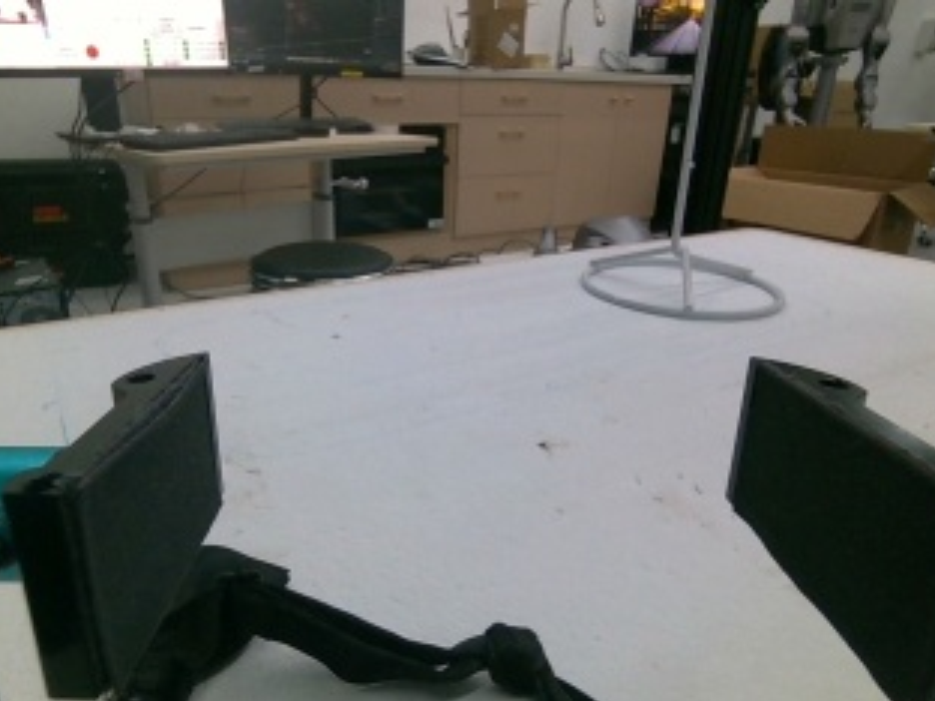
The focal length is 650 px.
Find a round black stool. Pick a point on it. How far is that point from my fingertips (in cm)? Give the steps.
Where the fingertips would meet: at (466, 402), depth ≈ 11.4 cm
Round black stool: at (316, 262), depth ≈ 136.8 cm
Forward = object depth − fingertip depth = 136.8 − 11.4 = 125.4 cm
Right of the fingertips ≈ -20.8 cm
Down from the fingertips ≈ -21.2 cm
Distance = √(forward² + right² + down²) = √(125.4² + (-20.8)² + (-21.2)²) = 128.9 cm
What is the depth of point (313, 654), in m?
0.157
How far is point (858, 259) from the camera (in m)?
0.568
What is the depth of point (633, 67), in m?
3.343
